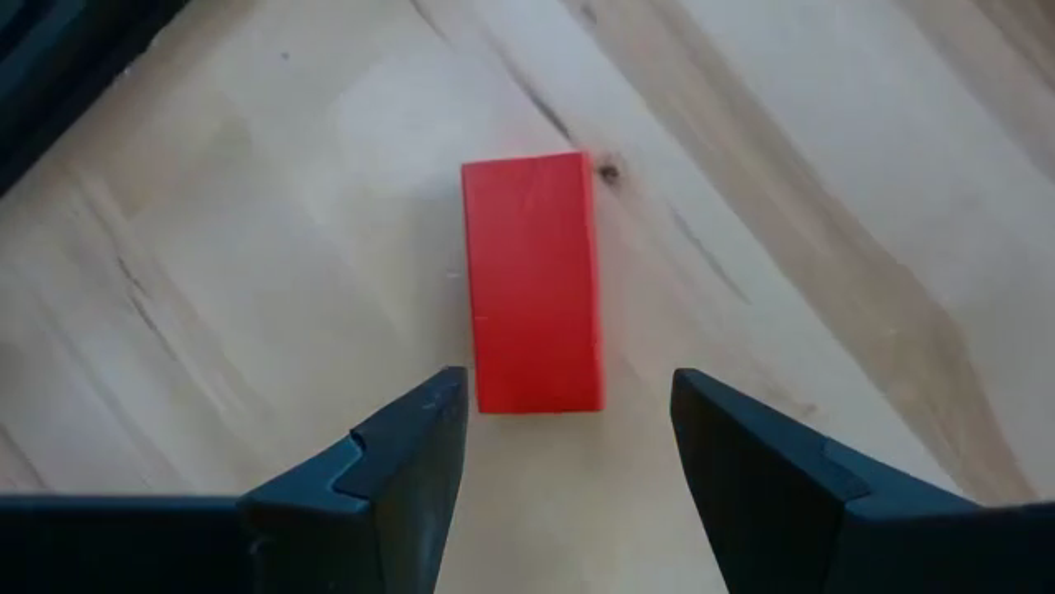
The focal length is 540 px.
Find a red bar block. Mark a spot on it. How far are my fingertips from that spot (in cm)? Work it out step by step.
Where the fingertips would meet: at (580, 395), depth ≈ 11.0 cm
Red bar block: at (531, 282), depth ≈ 12.5 cm
Forward = object depth - fingertip depth = 12.5 - 11.0 = 1.5 cm
Right of the fingertips ≈ -1.0 cm
Down from the fingertips ≈ -2.4 cm
Distance = √(forward² + right² + down²) = √(1.5² + (-1.0)² + (-2.4)²) = 3.0 cm
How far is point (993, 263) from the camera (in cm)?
12.3
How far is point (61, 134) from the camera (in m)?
0.159
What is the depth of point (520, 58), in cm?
13.8
